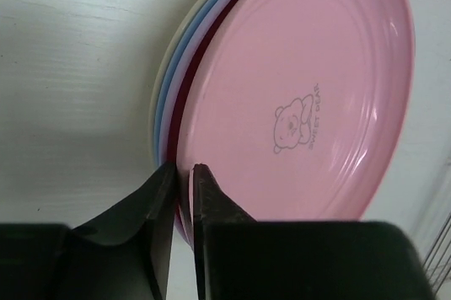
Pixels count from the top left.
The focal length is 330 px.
Prompt: What's the remaining forward stroke to the pink plate at [293, 114], in centimetres?
Response: 6.4 cm

Prompt: Left or right: which way must the jaws travel to line up with the pink plate at [293, 114]?
Response: Right

